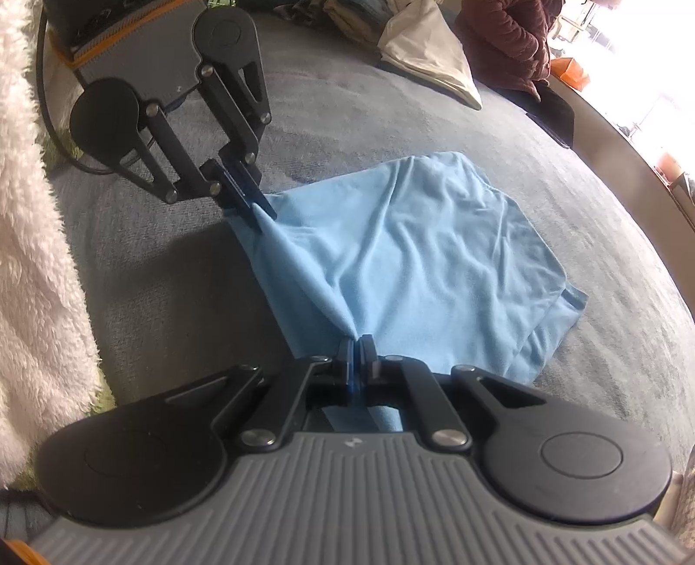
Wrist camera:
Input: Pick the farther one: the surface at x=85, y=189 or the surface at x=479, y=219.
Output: The surface at x=479, y=219
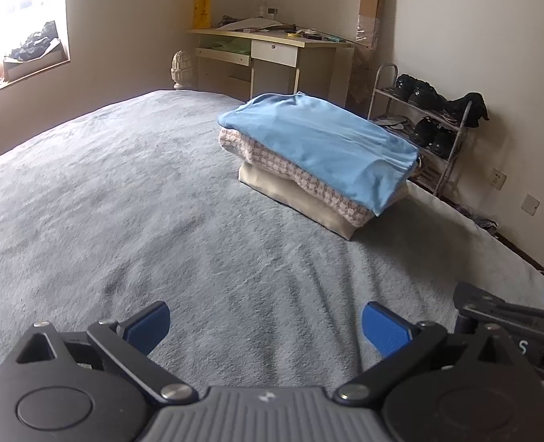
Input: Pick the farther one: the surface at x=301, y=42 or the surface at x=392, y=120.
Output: The surface at x=392, y=120
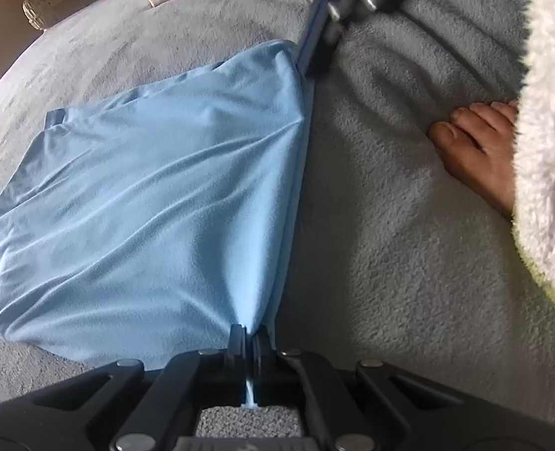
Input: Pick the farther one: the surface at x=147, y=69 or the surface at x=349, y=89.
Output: The surface at x=147, y=69
